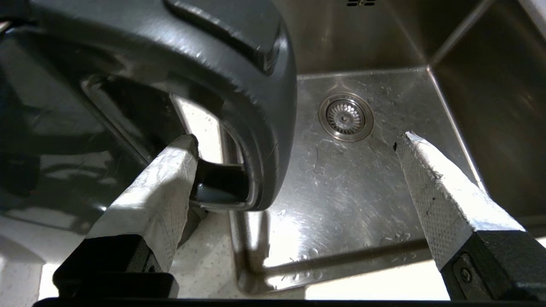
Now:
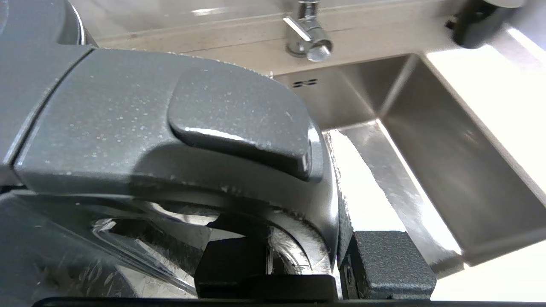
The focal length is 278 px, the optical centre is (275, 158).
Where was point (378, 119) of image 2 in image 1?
[428, 67]
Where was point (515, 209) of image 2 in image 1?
out of view
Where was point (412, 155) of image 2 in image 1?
[463, 112]
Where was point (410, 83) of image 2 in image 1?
[485, 21]
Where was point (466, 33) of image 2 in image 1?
out of view
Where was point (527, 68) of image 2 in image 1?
out of view
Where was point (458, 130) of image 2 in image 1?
[540, 83]
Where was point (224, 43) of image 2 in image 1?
out of view
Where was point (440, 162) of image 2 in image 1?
[499, 121]
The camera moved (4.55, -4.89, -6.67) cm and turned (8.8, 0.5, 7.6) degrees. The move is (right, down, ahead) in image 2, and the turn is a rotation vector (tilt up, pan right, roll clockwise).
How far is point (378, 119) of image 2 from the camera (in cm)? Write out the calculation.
Same point in image 1: (428, 67)
Lens distortion: small
Without the rotation = (428, 67) rotated by (-8.8, -0.5, -7.6) degrees = (409, 94)
Parallax in x = 409 - 378 = 31 px
Pixels from centre = 409 - 275 = 134 px
Depth = (focal length * move right - pixels from centre * move ahead) / parallax = (278 * 4.55 - 134 * (-6.67)) / 31 = (1264.9 - (-893.78)) / 31 = 2158.68 / 31 = 69.6 cm
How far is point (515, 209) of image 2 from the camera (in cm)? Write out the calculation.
Same point in image 1: out of view, so can't triangulate
Estimated depth: about 43.4 cm
